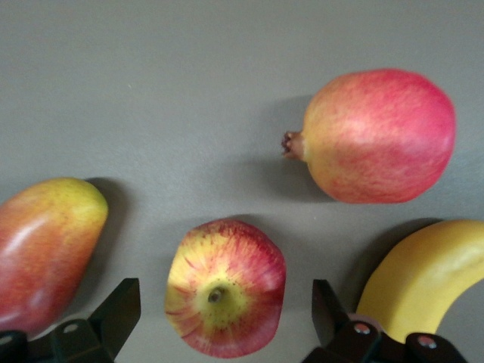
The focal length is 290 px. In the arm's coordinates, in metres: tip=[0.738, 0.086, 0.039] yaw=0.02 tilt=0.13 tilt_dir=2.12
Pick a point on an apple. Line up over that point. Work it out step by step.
Apple: pixel (225, 286)
Spot straight below the gripper: (226, 295)
Offset right in the image ≈ 0.002 m
Offset up in the image ≈ 0.011 m
Image right, in the arm's axes = (cos(yaw), sin(yaw)) = (cos(0.02), sin(0.02)) = (1.000, 0.020)
Image up, in the arm's axes = (-sin(yaw), cos(yaw)) = (-0.020, 1.000)
Move = offset right × image right + offset up × image up = 0.002 × (1.000, 0.020) + 0.011 × (-0.020, 1.000) = (0.002, 0.011) m
New position = tip + move = (0.738, 0.086) + (0.002, 0.011) = (0.740, 0.097) m
Distance to move = √(0.002² + 0.011²) = 0.011 m
Lined up before the move (within 0.02 m)? 0.011 < 0.02, so yes
